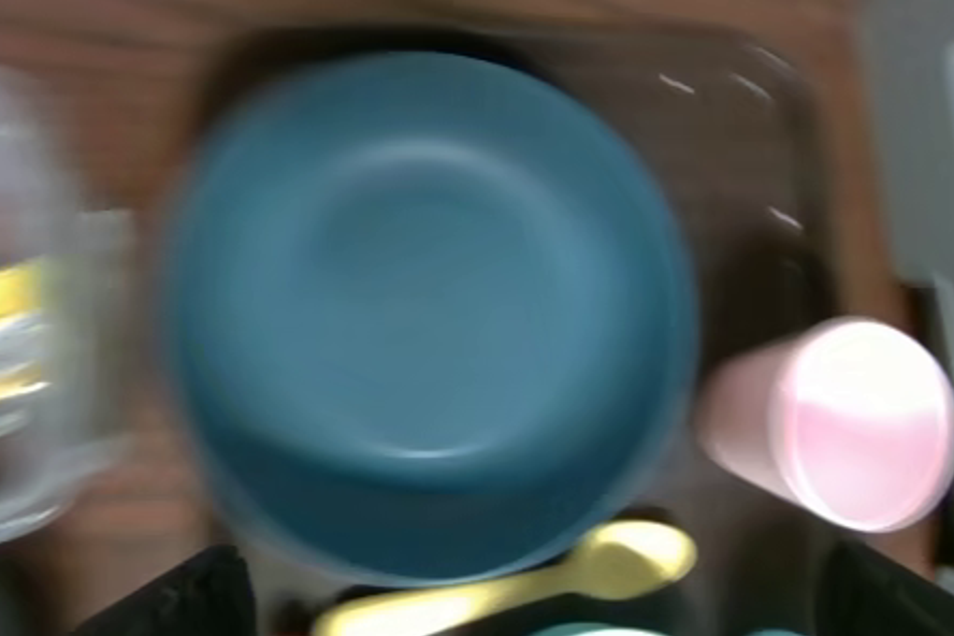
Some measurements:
Operator: Determine the axial distance between the fingertips and the blue plate at (428, 286).
Robot: 21.6 cm
Operator: From the tips of the fingers, how far is it to the yellow spoon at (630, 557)?
Robot: 23.1 cm
Operator: Which side of the fingers is the blue plate at (428, 286) on, and how far over?
Robot: left 4.3 cm
